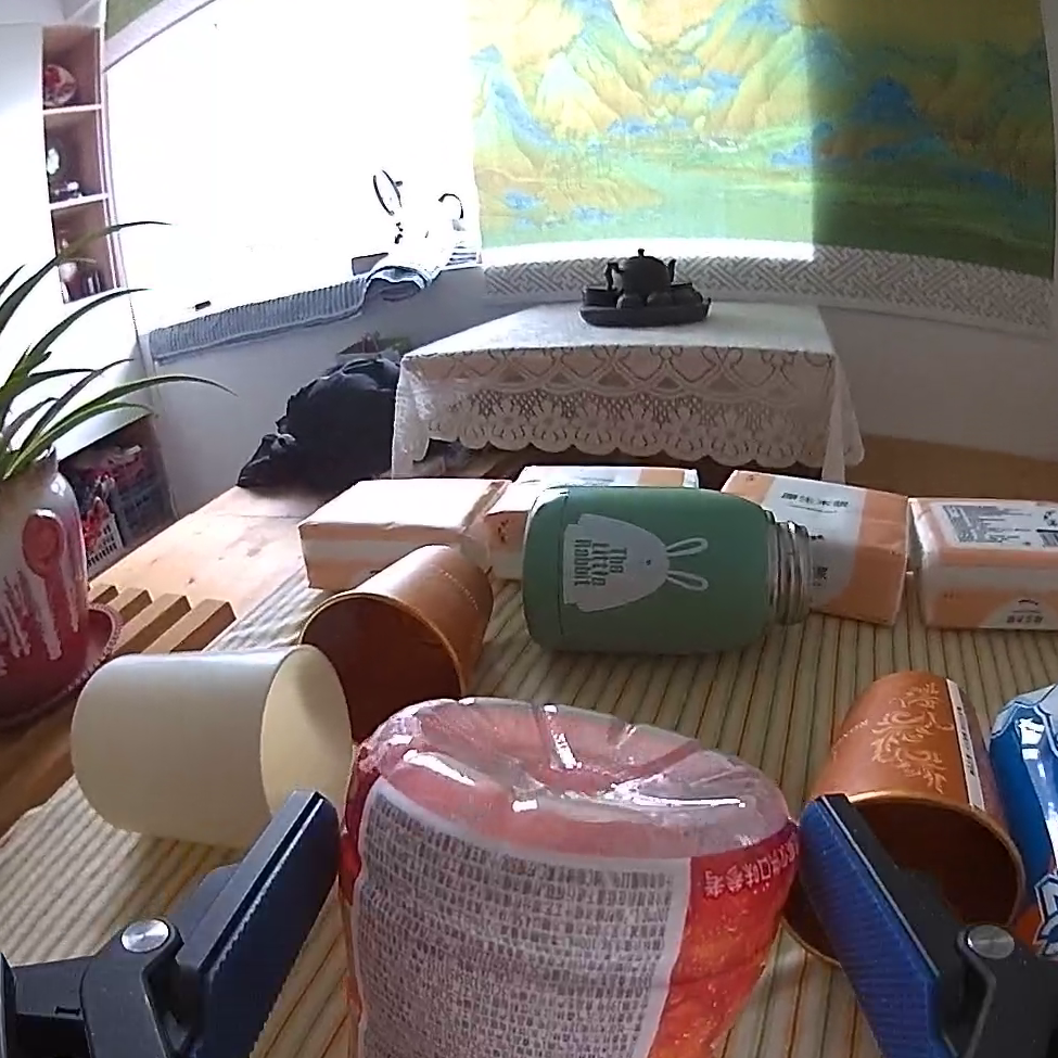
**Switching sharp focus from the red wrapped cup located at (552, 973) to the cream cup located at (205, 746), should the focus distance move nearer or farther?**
farther

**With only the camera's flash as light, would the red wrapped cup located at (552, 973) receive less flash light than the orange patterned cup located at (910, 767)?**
no

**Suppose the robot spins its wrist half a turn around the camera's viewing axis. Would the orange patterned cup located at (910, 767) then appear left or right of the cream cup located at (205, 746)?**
left

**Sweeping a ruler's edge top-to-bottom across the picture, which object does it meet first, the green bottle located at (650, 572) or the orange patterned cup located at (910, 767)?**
the green bottle

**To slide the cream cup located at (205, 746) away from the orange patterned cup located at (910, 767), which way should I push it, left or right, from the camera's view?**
left

